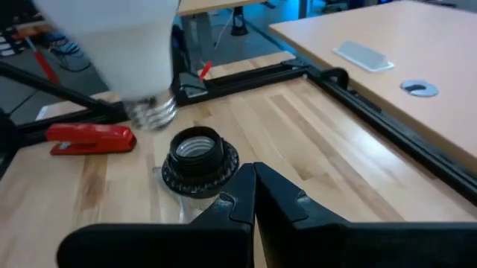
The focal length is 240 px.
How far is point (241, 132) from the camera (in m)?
0.51
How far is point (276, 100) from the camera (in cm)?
59.4
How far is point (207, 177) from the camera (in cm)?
15.5
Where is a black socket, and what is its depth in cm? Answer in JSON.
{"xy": [200, 159], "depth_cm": 15.2}
